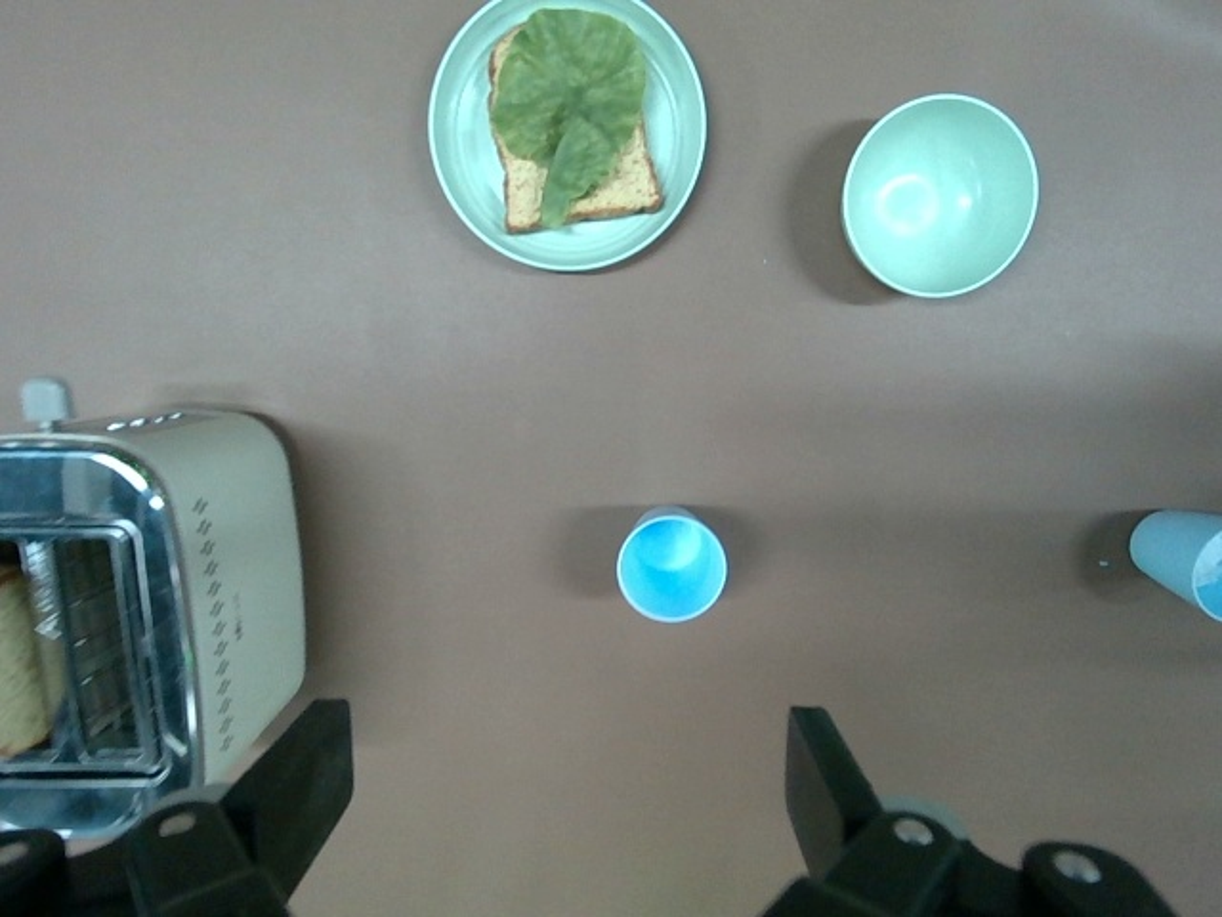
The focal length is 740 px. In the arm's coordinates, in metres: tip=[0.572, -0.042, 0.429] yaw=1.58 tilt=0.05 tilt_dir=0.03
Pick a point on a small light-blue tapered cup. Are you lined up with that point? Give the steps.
Small light-blue tapered cup: at (673, 558)
Going straight down, the gripper lands at: (604, 472)
Error right in the image ≈ 0.053 m
Error up in the image ≈ -0.068 m
Image right, in the arm's axes = (cos(yaw), sin(yaw)) = (cos(1.58), sin(1.58)) = (-0.009, 1.000)
Image up, in the arm's axes = (-sin(yaw), cos(yaw)) = (-1.000, -0.009)
Move = error right · image right + error up · image up = 0.053 · (-0.009, 1.000) + (-0.068) · (-1.000, -0.009) = (0.068, 0.054) m
New position = tip + move = (0.572, -0.042) + (0.068, 0.054) = (0.640, 0.012) m
Distance to move = √(0.068² + 0.054²) = 0.087 m
Lined up (within 0.02 m)? 0.087 ≥ 0.02, so no
